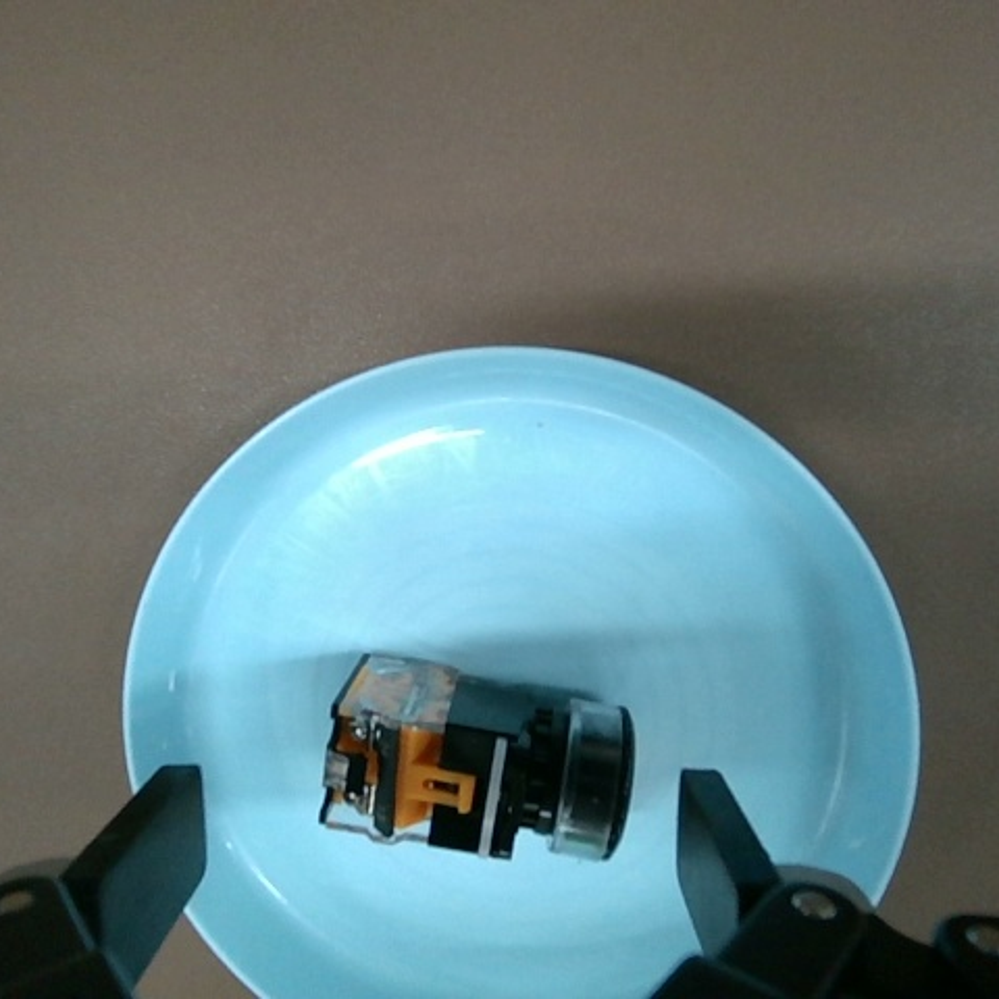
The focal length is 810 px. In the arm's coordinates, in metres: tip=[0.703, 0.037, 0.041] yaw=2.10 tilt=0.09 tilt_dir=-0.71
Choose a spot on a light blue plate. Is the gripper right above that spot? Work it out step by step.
Light blue plate: pixel (800, 562)
Spot straight below the gripper: (446, 795)
Offset right in the picture ≈ 0.079 m
Offset up in the picture ≈ 0.045 m
Picture right, in the arm's axes = (cos(yaw), sin(yaw)) = (cos(2.10), sin(2.10)) = (-0.505, 0.863)
Picture up, in the arm's axes = (-sin(yaw), cos(yaw)) = (-0.863, -0.505)
Move = offset right · picture right + offset up · picture up = 0.079 · (-0.505, 0.863) + 0.045 · (-0.863, -0.505) = (-0.079, 0.045) m
Goal = tip + move = (0.703, 0.037) + (-0.079, 0.045) = (0.624, 0.082) m
Length of the move = √((-0.079)² + 0.045²) = 0.091 m
Lined up (within 0.02 m)? 0.091 ≥ 0.02, so no
